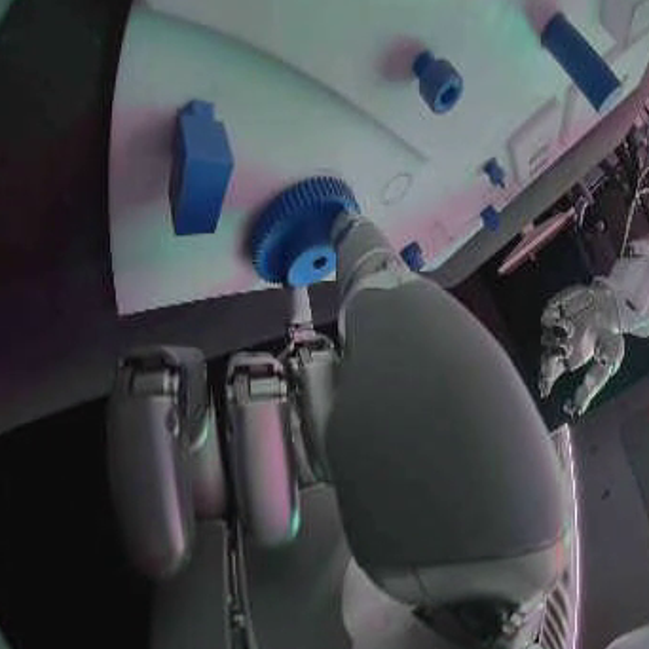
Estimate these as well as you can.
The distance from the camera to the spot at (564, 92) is 4.2 in.
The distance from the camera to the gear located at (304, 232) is 4.6 in.
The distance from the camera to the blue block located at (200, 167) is 2.2 in.
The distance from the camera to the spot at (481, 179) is 7.3 in.
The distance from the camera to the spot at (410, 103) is 3.2 in.
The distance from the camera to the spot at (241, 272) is 5.8 in.
